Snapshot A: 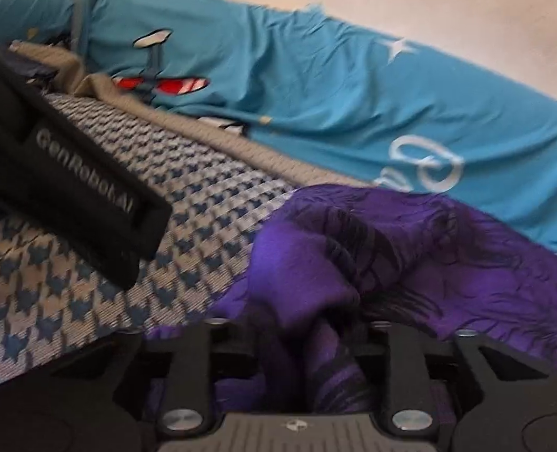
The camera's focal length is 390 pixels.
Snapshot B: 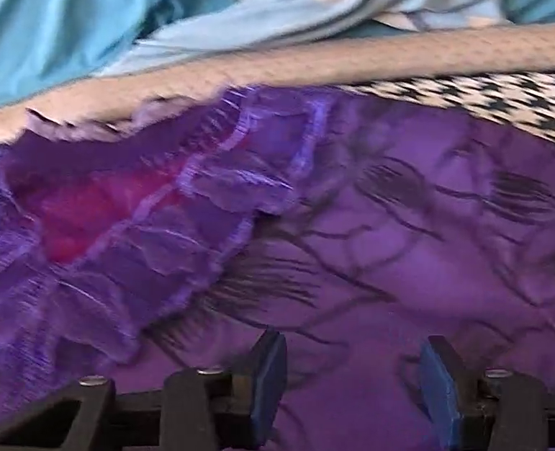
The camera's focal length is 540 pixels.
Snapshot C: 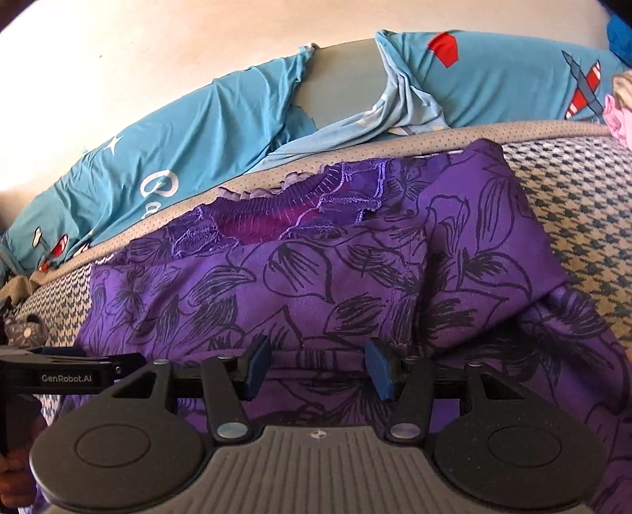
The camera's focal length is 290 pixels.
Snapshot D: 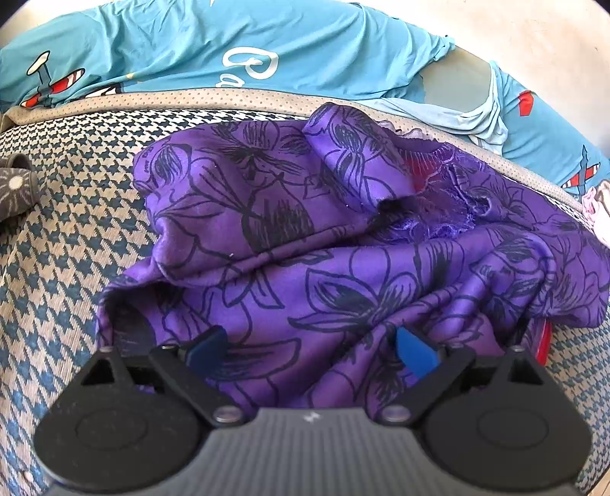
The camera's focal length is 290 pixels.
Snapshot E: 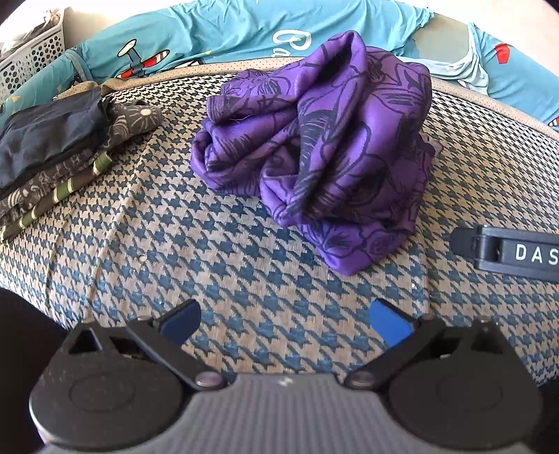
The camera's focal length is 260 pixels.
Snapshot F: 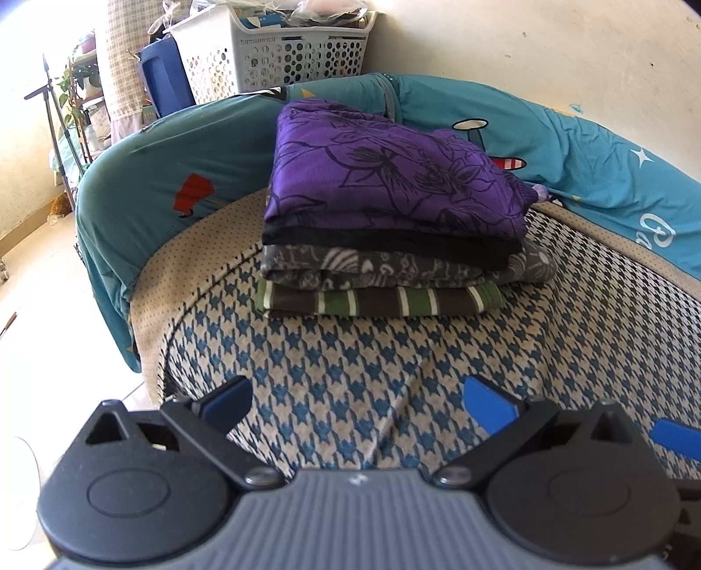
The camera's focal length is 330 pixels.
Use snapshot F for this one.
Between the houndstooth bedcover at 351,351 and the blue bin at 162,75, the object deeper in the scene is the blue bin.
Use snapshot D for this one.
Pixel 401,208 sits 22.8 centimetres from the camera.
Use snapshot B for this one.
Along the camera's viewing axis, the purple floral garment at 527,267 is 18.7 centimetres out.
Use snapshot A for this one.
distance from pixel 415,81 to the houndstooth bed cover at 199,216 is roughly 25.1 centimetres
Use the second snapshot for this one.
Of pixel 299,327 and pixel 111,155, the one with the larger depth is pixel 111,155.
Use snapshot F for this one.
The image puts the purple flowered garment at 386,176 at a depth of 25.9 centimetres.
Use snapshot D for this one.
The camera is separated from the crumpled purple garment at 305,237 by 18.1 centimetres.
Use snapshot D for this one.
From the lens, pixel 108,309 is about 13.4 centimetres away.
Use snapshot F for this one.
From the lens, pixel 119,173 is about 26.3 centimetres away.
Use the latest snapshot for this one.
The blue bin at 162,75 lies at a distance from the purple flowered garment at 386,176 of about 68.8 centimetres.
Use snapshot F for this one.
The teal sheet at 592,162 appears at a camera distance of 42.2 centimetres.
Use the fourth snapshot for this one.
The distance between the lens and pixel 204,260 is 14.2 centimetres.
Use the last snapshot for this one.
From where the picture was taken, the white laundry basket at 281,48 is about 43.9 centimetres away.
